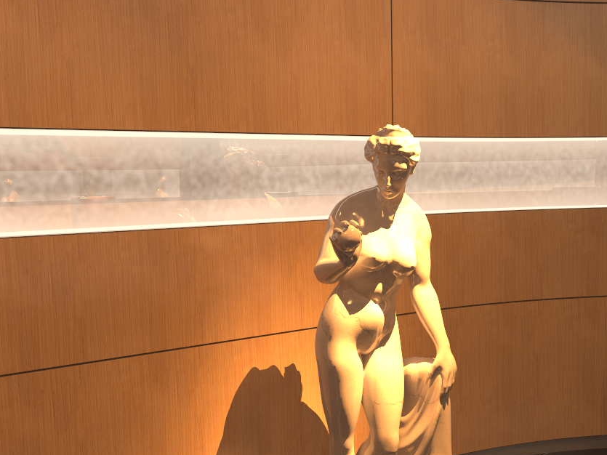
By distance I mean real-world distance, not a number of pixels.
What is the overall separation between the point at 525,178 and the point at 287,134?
1.47 metres

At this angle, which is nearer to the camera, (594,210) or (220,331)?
(220,331)

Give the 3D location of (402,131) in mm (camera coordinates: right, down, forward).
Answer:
(359, -348, 2349)

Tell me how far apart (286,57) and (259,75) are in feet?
0.54

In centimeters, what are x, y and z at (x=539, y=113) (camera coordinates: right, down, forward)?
(132, -63, 361)

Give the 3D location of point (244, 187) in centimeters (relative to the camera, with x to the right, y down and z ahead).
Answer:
(-26, -18, 287)

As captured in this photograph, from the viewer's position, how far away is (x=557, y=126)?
3635 mm

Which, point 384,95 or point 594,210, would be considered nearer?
point 384,95

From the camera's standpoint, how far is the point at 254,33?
2.85 meters

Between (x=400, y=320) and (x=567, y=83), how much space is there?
1.64m

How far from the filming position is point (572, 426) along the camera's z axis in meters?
3.78

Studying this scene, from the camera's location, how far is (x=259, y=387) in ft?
9.68

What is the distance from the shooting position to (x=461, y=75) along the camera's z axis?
3.44 metres

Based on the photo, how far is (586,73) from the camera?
3.64 m

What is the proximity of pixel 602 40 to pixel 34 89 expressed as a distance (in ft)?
9.87

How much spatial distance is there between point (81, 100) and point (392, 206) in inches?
50.1

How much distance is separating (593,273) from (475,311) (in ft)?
2.53

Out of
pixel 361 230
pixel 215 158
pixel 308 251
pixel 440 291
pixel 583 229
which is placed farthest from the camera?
pixel 583 229

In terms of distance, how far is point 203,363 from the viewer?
2.80 metres

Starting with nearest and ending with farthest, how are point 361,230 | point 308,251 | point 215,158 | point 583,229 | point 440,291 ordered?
point 361,230 < point 215,158 < point 308,251 < point 440,291 < point 583,229

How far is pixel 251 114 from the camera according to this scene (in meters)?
2.86

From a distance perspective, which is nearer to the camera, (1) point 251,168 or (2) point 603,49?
(1) point 251,168

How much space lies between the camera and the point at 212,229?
279cm
